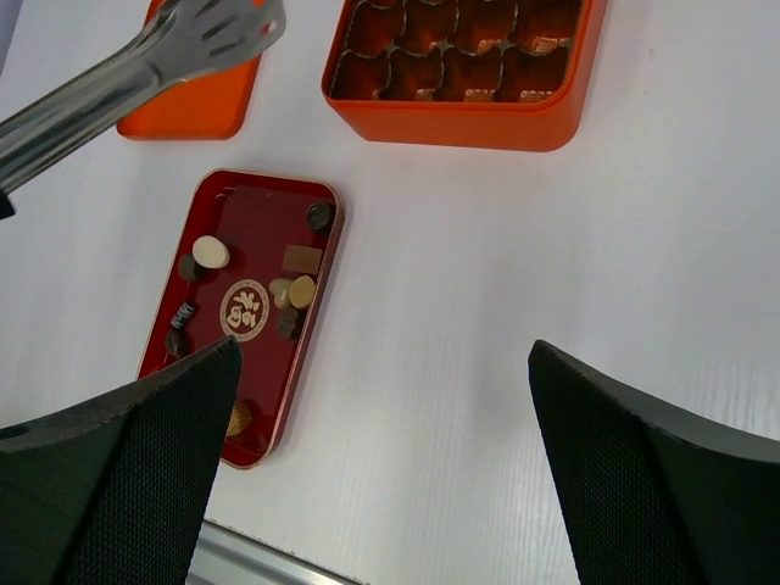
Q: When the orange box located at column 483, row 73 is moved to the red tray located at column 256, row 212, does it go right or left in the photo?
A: Left.
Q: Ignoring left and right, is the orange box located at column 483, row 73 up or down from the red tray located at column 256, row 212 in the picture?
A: Up.
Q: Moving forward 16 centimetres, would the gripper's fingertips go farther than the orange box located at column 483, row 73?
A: No.
